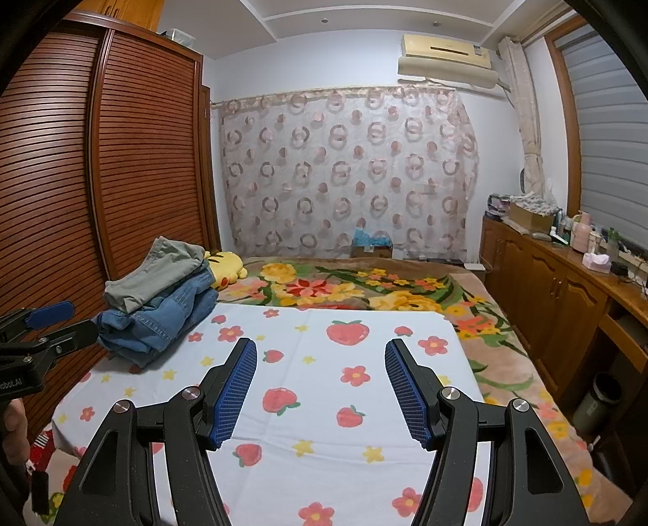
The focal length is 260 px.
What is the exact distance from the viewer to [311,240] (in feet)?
7.585

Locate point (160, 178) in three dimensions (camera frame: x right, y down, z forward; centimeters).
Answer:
(-74.9, -40.0, 98.6)

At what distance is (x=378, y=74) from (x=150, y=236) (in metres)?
2.054

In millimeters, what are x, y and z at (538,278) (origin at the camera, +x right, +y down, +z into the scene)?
(1288, 68, 1177)

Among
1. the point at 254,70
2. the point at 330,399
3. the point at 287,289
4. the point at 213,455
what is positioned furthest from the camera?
the point at 254,70

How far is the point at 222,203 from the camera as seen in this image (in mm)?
2343

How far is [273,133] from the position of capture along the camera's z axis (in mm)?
2055

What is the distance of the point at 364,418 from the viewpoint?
32.2 centimetres

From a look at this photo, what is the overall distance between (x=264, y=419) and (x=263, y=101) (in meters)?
2.391

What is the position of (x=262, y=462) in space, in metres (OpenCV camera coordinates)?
(-0.079, 0.253, 0.256)

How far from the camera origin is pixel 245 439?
287 millimetres

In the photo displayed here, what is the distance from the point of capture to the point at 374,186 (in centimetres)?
206.9

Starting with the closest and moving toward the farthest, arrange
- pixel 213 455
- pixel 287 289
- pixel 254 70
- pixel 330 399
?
pixel 213 455 → pixel 330 399 → pixel 287 289 → pixel 254 70

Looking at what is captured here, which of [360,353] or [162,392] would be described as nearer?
[162,392]

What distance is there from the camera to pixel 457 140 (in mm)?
1784

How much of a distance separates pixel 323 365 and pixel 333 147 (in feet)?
6.403

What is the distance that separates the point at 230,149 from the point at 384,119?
1.392 m

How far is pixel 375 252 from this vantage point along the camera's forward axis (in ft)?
6.509

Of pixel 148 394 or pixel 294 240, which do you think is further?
pixel 294 240

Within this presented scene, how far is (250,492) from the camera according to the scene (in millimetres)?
211

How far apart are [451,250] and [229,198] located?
207.2 centimetres

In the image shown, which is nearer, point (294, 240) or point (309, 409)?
point (309, 409)

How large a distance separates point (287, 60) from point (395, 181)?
1492 mm
